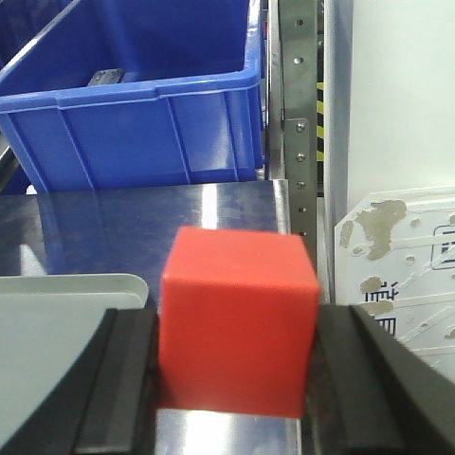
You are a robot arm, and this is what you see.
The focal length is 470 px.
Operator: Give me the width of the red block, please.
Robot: 32 mm.
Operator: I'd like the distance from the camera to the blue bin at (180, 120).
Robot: 565 mm.
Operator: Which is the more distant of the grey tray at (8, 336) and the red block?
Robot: The grey tray.
